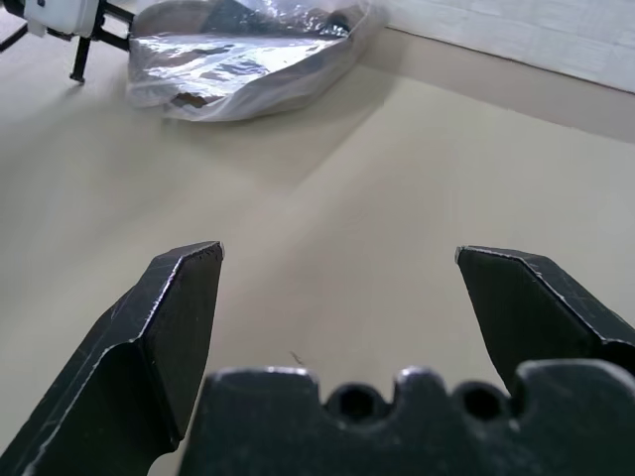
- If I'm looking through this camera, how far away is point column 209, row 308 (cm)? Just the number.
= 9
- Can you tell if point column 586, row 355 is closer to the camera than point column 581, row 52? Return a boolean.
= True
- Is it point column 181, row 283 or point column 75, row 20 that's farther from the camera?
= point column 75, row 20
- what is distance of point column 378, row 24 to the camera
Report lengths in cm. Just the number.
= 35
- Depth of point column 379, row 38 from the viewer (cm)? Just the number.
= 36
